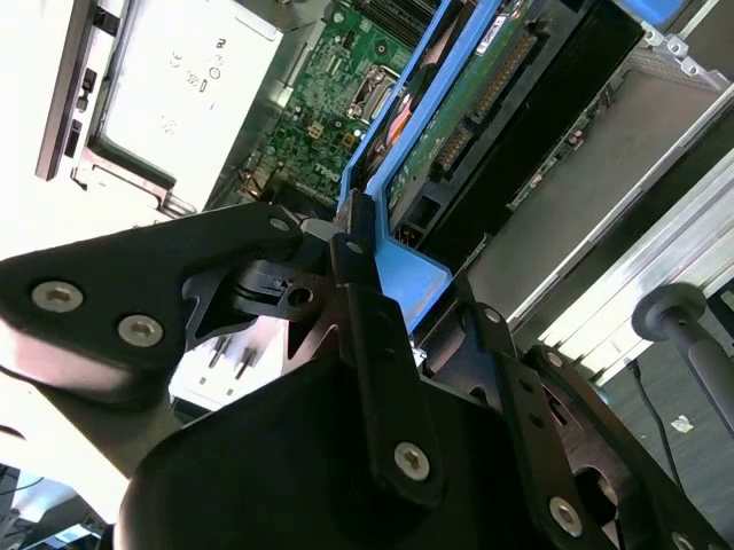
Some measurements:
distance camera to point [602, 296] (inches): 20.8
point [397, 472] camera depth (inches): 2.5
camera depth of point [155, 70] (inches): 10.5
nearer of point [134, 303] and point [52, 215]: point [134, 303]
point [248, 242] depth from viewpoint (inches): 3.9
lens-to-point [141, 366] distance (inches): 2.5
